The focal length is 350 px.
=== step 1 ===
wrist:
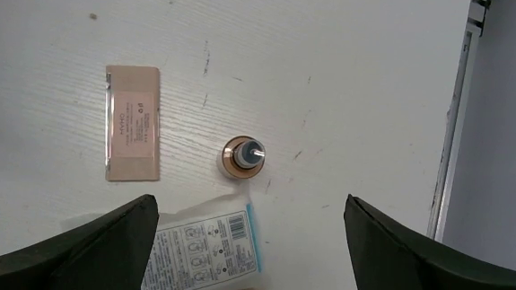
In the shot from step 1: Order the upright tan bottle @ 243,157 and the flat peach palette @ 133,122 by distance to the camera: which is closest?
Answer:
upright tan bottle
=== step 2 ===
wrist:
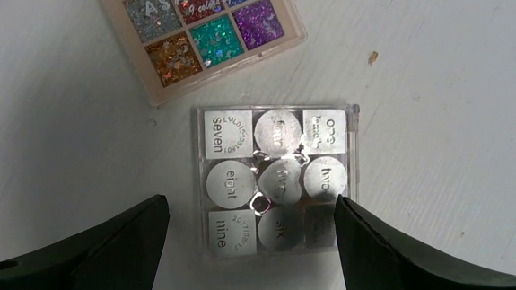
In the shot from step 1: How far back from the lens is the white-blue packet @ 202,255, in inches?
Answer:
11.4
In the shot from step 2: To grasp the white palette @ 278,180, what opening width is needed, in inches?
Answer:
2.8
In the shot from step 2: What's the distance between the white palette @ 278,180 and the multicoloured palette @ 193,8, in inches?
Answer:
3.1
